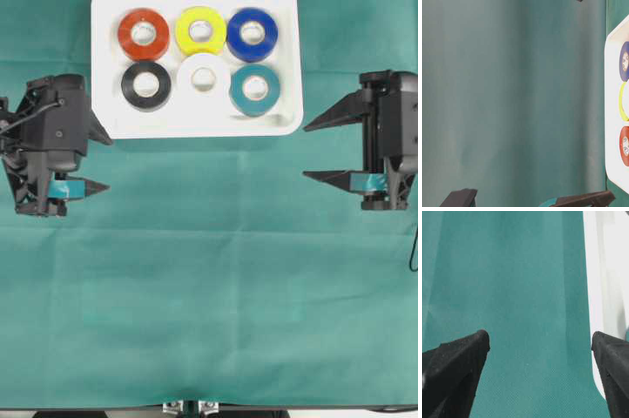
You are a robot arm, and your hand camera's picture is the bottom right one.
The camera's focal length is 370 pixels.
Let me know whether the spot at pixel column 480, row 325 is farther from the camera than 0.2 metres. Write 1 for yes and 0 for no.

1

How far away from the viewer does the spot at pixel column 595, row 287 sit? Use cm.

Roughly 29.2 centimetres from the viewpoint.

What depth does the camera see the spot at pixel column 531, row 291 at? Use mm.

Depth: 333 millimetres.

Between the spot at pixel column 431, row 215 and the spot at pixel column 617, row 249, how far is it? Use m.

~0.178 metres

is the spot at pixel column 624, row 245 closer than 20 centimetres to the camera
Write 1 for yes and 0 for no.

0

